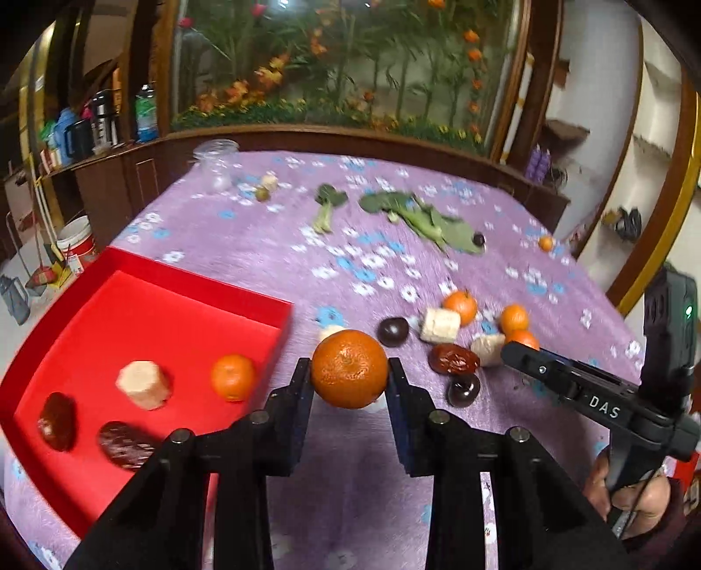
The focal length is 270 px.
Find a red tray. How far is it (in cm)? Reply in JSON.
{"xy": [132, 307], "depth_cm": 20.0}
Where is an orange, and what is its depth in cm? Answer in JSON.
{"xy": [349, 363], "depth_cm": 10.4}
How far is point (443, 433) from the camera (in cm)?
7.0
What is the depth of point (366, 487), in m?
0.141
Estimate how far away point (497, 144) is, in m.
1.171
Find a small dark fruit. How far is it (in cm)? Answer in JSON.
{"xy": [393, 331], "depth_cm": 22.0}
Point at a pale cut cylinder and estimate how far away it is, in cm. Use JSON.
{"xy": [142, 380], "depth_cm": 13.6}
